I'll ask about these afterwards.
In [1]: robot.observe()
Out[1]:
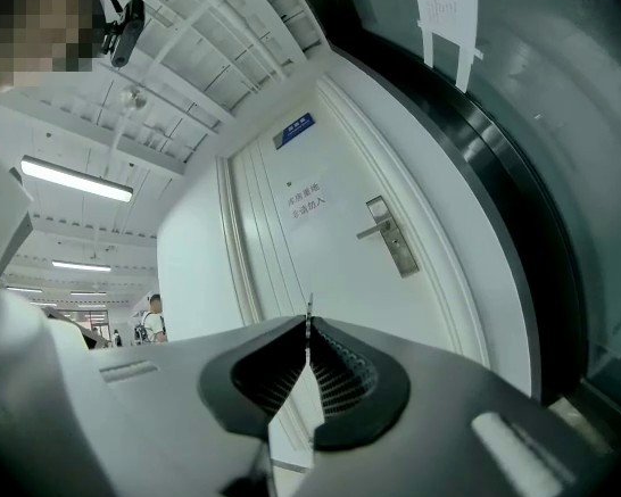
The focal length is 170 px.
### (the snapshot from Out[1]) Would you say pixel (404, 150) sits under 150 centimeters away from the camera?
yes

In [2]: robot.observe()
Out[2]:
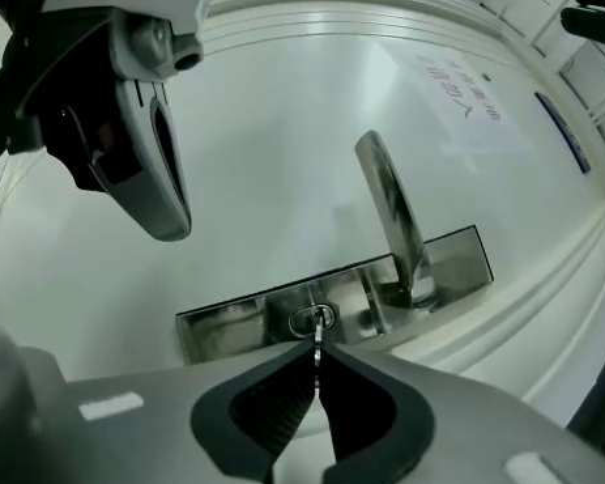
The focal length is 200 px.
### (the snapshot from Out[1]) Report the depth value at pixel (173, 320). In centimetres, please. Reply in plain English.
139.8 centimeters or so.

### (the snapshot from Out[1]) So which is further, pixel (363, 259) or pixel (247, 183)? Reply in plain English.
It's pixel (247, 183).

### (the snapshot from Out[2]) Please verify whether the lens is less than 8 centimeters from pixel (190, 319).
no

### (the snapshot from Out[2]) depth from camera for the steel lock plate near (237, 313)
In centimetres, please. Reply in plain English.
I'd estimate 16.4 centimeters.

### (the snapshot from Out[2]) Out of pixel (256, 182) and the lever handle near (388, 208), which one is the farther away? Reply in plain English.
Pixel (256, 182), I'd say.

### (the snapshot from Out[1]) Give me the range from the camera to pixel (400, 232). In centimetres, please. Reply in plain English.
Around 60.9 centimeters.

